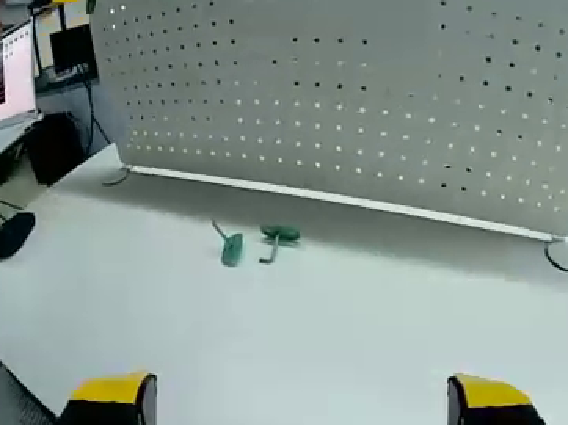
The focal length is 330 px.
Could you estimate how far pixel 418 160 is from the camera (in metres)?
0.356

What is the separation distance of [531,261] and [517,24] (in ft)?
0.872

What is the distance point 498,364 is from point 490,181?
0.210 metres

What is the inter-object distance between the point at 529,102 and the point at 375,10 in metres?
0.186

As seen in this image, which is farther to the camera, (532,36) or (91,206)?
(91,206)

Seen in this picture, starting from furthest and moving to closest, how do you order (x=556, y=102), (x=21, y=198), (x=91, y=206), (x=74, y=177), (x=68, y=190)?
(x=21, y=198)
(x=74, y=177)
(x=68, y=190)
(x=91, y=206)
(x=556, y=102)

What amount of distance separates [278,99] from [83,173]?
0.443 metres

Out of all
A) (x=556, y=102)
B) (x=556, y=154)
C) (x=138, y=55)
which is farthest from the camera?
(x=138, y=55)

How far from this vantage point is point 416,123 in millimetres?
332

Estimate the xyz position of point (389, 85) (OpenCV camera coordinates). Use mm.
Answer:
(111, -136, 321)

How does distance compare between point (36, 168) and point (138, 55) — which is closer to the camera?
point (138, 55)

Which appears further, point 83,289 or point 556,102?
point 83,289

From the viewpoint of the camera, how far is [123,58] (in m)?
0.423

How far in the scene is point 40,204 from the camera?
49.3 centimetres

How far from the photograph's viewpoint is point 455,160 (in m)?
0.336

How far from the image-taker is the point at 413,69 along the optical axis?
0.300 metres

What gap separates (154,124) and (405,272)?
0.409 m

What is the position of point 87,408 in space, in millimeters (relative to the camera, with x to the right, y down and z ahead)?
(-57, 55, 70)

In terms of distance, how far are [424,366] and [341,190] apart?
24.5 cm

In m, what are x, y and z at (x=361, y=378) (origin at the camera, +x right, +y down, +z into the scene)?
(0.059, 0.129, 0.230)

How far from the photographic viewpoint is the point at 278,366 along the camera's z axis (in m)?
0.245

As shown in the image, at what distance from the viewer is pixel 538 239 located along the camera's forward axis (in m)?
0.337

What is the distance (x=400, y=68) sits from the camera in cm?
30.5
